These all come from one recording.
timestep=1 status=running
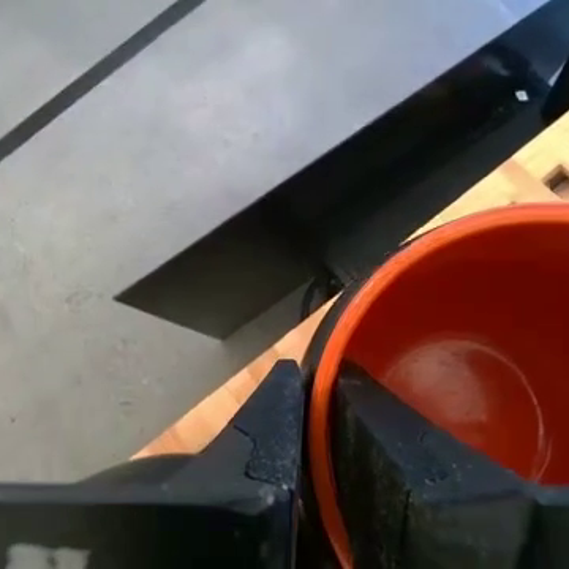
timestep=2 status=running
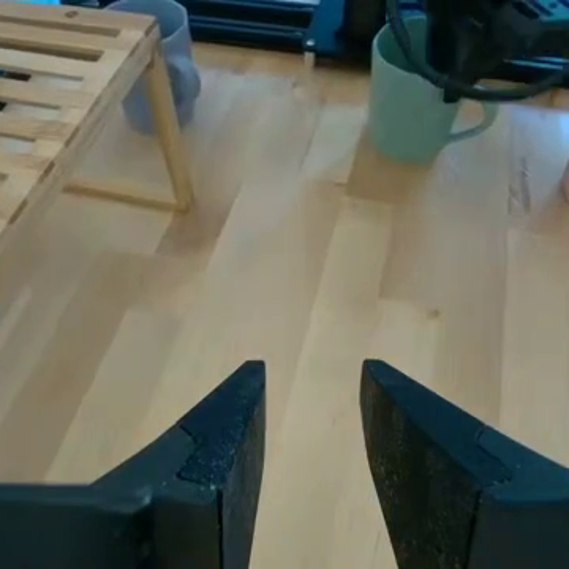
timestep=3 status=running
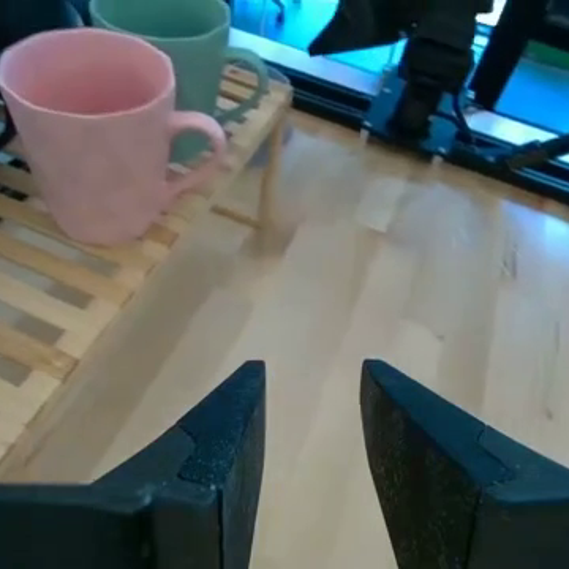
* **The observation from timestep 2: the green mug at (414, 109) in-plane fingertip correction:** right: 12 centimetres, then up: 5 centimetres
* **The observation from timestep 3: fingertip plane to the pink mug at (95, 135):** 16 centimetres
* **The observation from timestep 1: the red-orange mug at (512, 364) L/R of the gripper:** right
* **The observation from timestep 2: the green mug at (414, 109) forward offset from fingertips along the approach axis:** 36 centimetres
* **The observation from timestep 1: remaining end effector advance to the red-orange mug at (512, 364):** 3 centimetres
